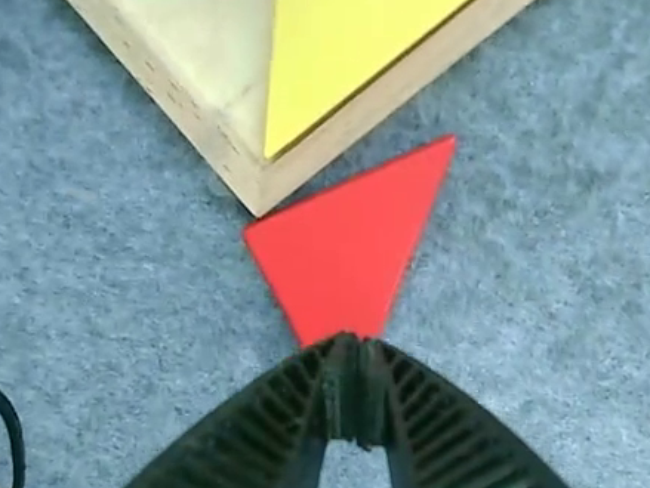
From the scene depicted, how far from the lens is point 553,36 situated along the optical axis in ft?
0.58

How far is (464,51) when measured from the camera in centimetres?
17.9

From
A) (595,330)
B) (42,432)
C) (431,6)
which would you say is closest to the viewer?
(431,6)

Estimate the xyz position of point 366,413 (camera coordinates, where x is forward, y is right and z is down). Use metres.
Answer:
(0.112, 0.007, 0.028)

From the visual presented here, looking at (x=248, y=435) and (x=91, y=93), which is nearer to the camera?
(x=248, y=435)

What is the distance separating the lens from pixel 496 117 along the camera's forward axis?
0.18m

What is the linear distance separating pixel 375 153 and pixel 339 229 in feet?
0.08

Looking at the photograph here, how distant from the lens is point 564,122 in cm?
18.1

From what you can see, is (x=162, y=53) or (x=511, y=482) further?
(x=162, y=53)

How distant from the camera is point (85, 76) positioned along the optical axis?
19.9cm

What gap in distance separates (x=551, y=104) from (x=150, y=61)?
0.364 ft

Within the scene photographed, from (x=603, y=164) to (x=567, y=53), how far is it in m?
0.03

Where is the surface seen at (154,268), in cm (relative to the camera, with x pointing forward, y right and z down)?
(21.1, -5.1, 0.7)

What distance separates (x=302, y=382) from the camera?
111 millimetres

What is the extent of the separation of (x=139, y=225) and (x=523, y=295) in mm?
117

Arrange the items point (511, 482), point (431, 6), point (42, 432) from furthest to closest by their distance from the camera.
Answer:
point (42, 432) → point (431, 6) → point (511, 482)

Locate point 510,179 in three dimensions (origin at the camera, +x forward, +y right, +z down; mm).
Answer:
(188, 53, -19)

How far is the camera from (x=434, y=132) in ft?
0.62

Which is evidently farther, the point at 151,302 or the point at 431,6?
the point at 151,302

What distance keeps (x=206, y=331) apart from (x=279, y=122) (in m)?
0.07

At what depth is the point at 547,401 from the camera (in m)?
0.20

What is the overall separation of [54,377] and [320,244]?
0.10 m

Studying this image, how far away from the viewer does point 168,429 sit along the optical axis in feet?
0.74
